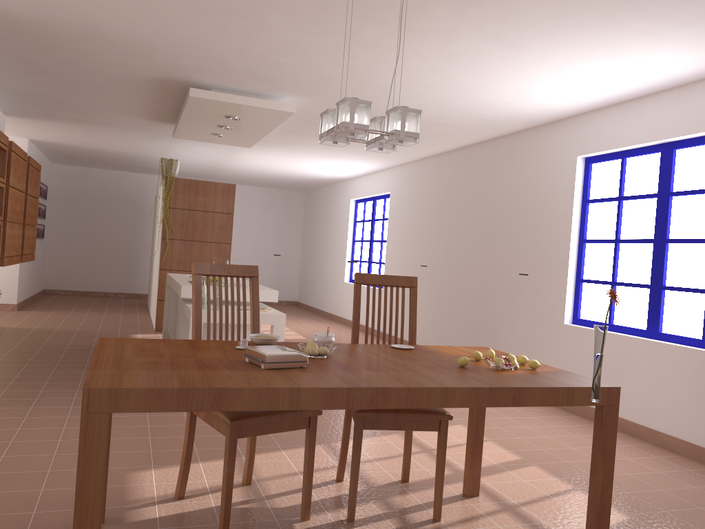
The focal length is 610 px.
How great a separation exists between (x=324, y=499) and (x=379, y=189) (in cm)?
691

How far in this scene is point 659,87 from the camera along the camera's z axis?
4.30 meters

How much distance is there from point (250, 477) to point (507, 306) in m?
3.72

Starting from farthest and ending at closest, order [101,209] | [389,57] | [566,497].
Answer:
[101,209]
[389,57]
[566,497]

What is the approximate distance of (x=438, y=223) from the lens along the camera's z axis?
7476mm

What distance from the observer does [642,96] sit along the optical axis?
4.55 m

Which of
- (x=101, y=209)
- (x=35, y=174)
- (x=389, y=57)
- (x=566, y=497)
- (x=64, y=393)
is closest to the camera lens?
(x=566, y=497)

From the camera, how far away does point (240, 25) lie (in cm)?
373

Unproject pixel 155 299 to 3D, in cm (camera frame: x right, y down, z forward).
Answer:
(-271, 48, 839)

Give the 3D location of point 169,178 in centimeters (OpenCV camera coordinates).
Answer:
(-236, -111, 787)

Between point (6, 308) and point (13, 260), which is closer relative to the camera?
point (13, 260)

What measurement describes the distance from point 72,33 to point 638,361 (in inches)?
180

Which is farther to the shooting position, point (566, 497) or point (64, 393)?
point (64, 393)

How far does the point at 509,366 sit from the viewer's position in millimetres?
2402

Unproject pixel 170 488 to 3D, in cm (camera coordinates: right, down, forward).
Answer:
(-85, 104, 284)

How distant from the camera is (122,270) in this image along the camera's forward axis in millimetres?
12139

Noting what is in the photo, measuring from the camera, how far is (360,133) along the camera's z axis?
2.19 meters

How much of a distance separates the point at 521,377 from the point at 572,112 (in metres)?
3.58

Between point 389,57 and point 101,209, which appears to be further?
point 101,209

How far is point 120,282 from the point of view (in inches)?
478

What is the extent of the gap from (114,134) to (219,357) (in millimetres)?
6615

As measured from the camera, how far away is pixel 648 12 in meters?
3.12

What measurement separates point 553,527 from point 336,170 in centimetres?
752
